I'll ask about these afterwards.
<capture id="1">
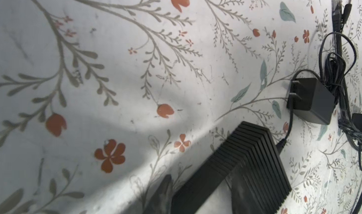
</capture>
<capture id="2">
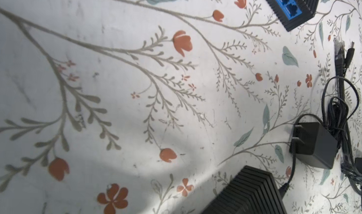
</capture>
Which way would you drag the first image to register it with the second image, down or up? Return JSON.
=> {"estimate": "down"}
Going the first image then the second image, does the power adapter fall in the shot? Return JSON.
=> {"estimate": "yes"}
